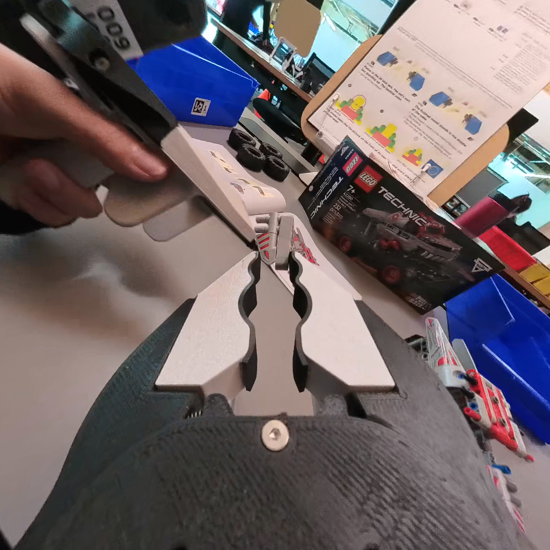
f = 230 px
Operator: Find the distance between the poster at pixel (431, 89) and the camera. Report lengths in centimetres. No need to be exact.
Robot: around 43 cm
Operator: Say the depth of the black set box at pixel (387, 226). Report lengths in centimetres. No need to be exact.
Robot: around 37 cm
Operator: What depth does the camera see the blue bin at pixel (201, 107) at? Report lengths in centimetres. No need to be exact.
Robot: around 44 cm
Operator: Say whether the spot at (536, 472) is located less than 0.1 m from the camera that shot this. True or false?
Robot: false
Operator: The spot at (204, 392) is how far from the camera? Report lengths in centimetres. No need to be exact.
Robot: around 6 cm
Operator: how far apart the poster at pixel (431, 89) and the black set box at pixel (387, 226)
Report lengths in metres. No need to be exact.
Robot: around 0.30 m
